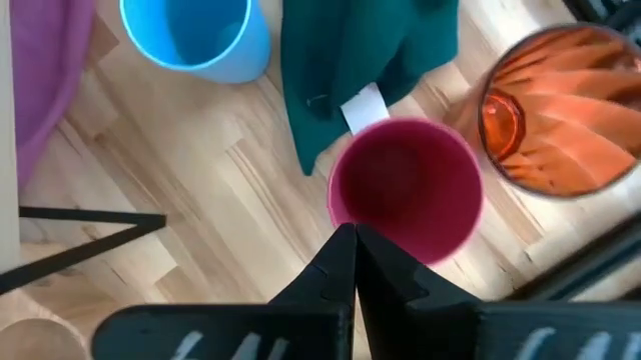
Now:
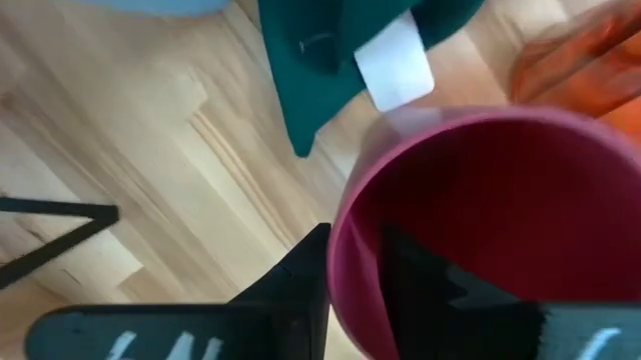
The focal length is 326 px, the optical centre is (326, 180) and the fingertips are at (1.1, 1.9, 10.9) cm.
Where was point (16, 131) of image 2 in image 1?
[98, 158]
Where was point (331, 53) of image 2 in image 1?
[326, 107]
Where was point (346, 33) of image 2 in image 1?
[335, 93]
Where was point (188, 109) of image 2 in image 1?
[228, 144]
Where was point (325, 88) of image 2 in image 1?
[322, 128]
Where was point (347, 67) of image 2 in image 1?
[336, 115]
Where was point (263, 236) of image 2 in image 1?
[275, 238]
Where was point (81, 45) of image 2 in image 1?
[159, 102]
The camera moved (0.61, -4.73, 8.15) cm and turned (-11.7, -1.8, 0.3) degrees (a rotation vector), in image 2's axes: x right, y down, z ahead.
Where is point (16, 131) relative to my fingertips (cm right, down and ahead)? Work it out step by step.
Same point in image 1: (98, 158)
Lens distortion: small
With the camera's turn undone = (98, 158) rotated by (11.7, 1.8, -0.3) degrees = (105, 92)
Parallax in x = 105 - 16 = 89 px
Pixels from centre = 105 - 326 = -221 px
Depth = (focal length * move right - pixels from centre * move ahead) / parallax = (326 * 0.61 - (-221) * 8.15) / 89 = (198.86 - (-1801.15)) / 89 = 2000.01 / 89 = 22.5 cm
Right of the camera ~ -21.7 cm
Down from the camera ~ -3.4 cm
Offset = (right, down, depth) - fingertips = (-21.7, -3.4, 22.5) - (1.1, 1.9, 10.9) = (-22.8, -5.3, 11.6) cm
Would closing now pinch that exact spot? no
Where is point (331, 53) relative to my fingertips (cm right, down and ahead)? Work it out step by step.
Same point in image 1: (326, 107)
Lens distortion: small
With the camera's turn undone = (326, 107) rotated by (11.7, 1.8, -0.3) degrees = (336, 33)
Parallax in y = 33 - 53 = -20 px
Pixels from centre = 33 - 180 = -147 px
Depth = (focal length * move down - pixels from centre * move ahead) / parallax = (326 * (-4.73) - (-147) * 8.15) / (-20) = (-1541.98 - (-1198.05)) / (-20) = -343.93 / (-20) = 17.2 cm
Right of the camera = (x - centre x) * depth / focal length = (331 - 326) * 17.2 / 326 = 0.3 cm
Down from the camera = (y - centre y) * depth / focal length = (53 - 180) * 17.2 / 326 = -6.7 cm
Offset = (right, down, depth) - fingertips = (0.3, -6.7, 17.2) - (1.1, 1.9, 10.9) = (-0.8, -8.6, 6.3) cm
Would closing now pinch that exact spot? no
